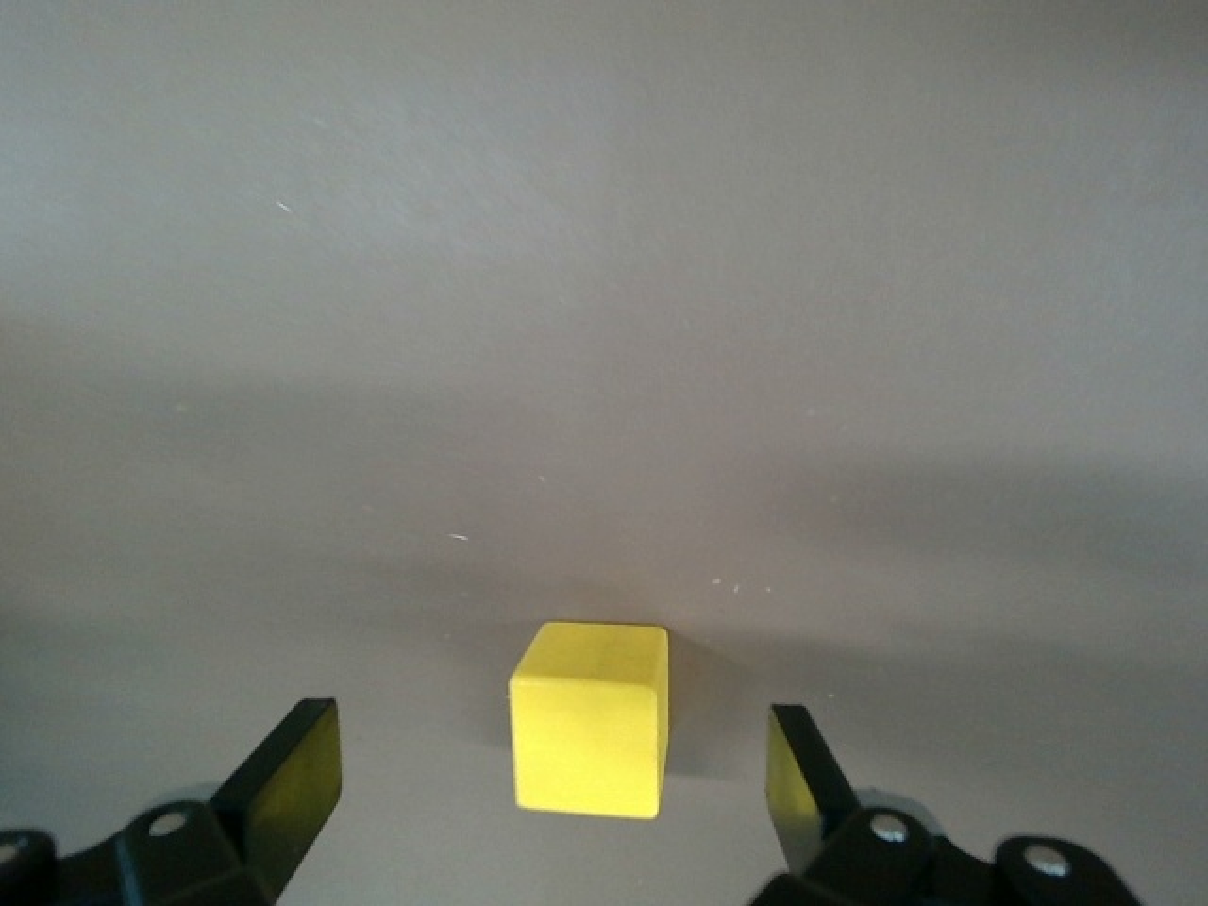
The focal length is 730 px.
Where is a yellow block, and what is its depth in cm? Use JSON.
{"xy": [589, 721], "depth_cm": 23.9}
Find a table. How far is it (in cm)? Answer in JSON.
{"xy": [606, 284], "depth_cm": 26.2}
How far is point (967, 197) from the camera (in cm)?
23.6
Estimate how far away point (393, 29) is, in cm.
26.0
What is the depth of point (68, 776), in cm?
34.9
